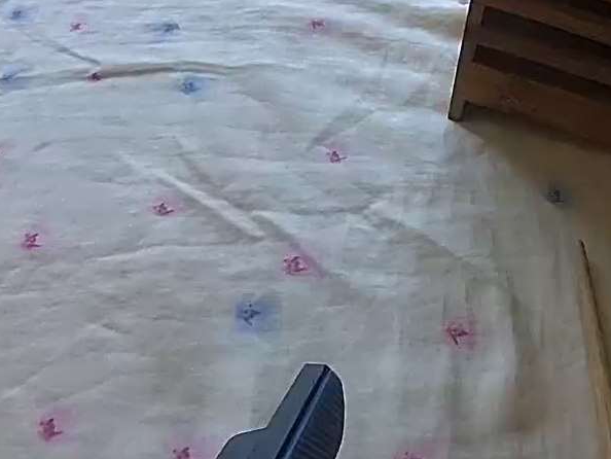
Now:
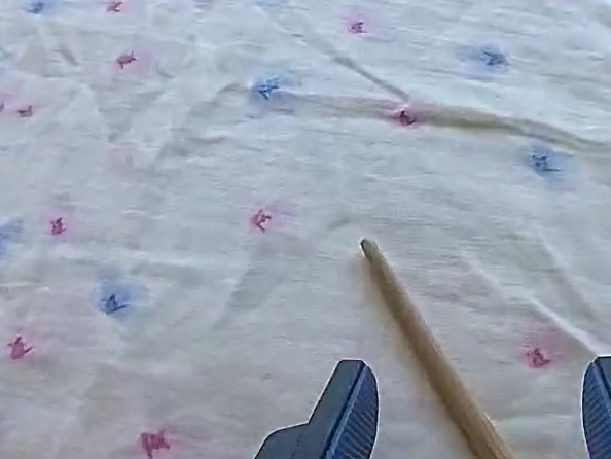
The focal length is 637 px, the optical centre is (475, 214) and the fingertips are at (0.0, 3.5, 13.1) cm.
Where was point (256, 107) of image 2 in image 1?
[1, 89]
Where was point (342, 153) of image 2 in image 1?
[50, 106]
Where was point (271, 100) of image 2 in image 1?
[11, 83]
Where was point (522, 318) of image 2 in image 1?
[154, 186]
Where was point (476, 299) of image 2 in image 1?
[123, 178]
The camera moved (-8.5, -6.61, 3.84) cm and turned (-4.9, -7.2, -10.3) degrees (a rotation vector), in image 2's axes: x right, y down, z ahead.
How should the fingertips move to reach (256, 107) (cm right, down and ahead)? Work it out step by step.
Same point in image 1: (1, 89)
Lens distortion: too large to triangulate
Estimated depth ~ 17.0 cm
Right of the camera ~ -6.1 cm
Down from the camera ~ -3.0 cm
From the fingertips = (right, down, depth) - fingertips = (-6.1, -3.0, 17.0) - (0.0, 3.5, 13.1) = (-6.1, -6.5, 3.9) cm
Between the fingers? no
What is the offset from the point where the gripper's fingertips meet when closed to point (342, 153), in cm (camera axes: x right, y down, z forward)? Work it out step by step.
Same point in image 1: (50, 106)
Lens distortion: too large to triangulate
Estimated depth ~ 16.8 cm
Right of the camera = (x - centre x) * depth / focal length = (342 - 475) * 16.8 / 637 = -3.5 cm
Down from the camera = (y - centre y) * depth / focal length = (153 - 214) * 16.8 / 637 = -1.6 cm
From the fingertips = (right, down, depth) - fingertips = (-3.5, -1.6, 16.8) - (0.0, 3.5, 13.1) = (-3.5, -5.1, 3.7) cm
Between the fingers? no
